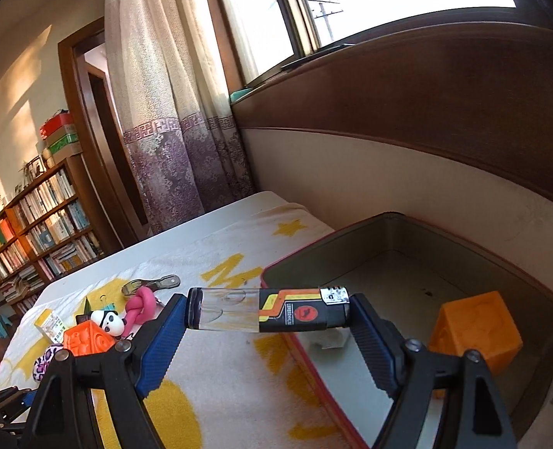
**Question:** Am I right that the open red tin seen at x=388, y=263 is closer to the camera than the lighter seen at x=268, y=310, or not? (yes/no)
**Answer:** no

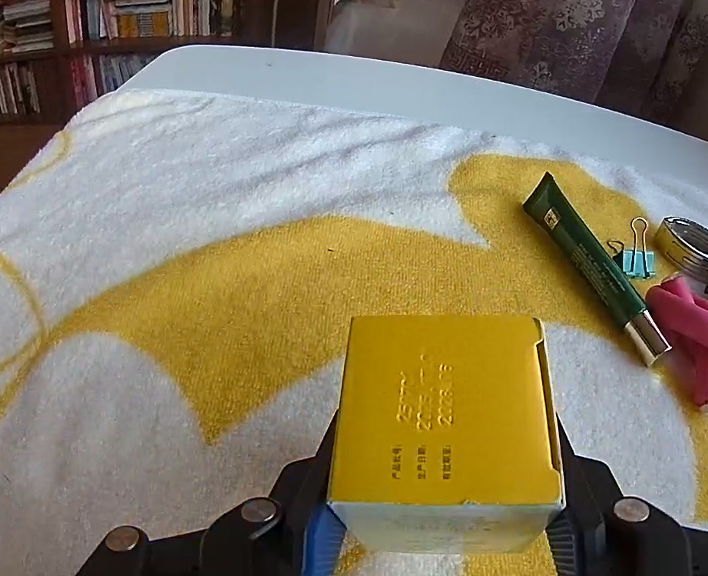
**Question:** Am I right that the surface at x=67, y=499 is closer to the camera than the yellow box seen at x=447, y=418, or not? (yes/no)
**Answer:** no

